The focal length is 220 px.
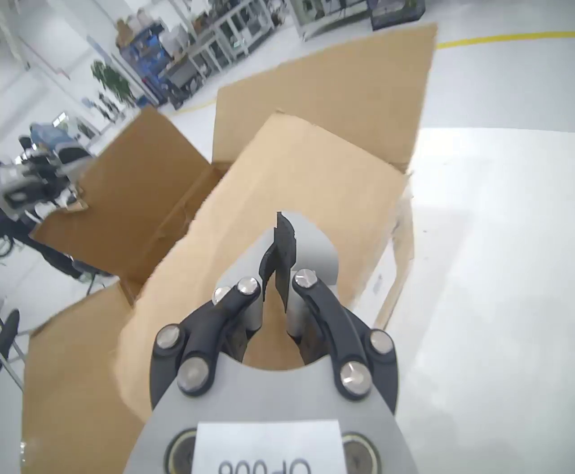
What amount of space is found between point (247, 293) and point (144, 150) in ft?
1.008

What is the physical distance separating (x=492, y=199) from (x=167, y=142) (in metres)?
0.459

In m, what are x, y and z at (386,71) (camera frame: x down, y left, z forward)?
(-0.134, -0.090, 0.172)

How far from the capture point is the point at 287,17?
171.70 inches

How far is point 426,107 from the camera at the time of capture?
1.236 m

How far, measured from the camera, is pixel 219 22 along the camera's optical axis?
3.808 meters

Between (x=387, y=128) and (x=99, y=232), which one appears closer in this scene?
(x=387, y=128)

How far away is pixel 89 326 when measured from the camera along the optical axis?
0.769 feet

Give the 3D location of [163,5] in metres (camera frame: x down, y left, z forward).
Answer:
(-4.831, 2.487, 4.150)

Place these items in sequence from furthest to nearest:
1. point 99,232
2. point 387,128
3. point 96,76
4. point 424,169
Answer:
point 96,76
point 424,169
point 99,232
point 387,128

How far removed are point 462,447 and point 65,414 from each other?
1.143ft

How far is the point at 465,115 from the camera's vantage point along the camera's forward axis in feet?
3.531

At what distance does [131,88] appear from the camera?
16.695ft

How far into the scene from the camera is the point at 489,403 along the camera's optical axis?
0.577ft

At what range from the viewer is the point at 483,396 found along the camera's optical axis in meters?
0.181

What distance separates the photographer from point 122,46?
440.1 cm

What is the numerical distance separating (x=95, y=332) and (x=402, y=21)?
3.071 metres

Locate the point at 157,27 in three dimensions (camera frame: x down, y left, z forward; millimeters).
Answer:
(-4485, 2697, 4370)

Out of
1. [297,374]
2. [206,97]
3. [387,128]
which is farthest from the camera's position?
[206,97]

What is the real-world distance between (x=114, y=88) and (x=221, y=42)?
122.14 inches

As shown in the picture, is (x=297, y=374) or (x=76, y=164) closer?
(x=297, y=374)

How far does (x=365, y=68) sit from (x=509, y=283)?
26.9 centimetres

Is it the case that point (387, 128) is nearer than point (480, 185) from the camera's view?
Yes
